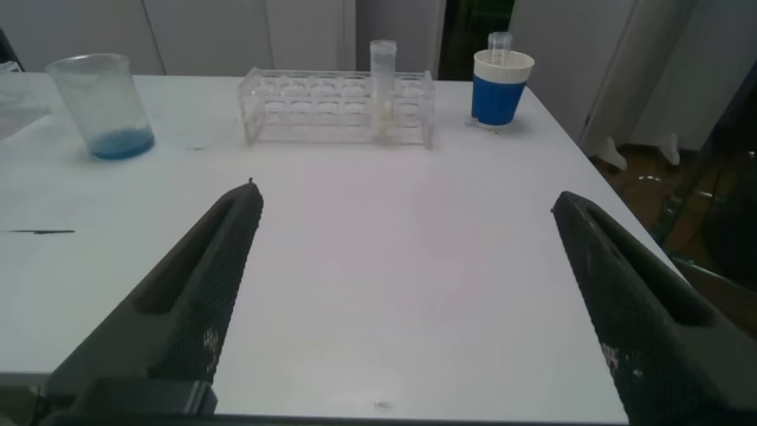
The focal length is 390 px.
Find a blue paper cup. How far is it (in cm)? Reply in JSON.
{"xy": [500, 78], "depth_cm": 49.0}
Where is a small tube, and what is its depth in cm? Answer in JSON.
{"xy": [500, 39], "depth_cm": 51.9}
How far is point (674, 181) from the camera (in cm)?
167.4
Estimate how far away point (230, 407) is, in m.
0.241
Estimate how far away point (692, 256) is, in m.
1.325
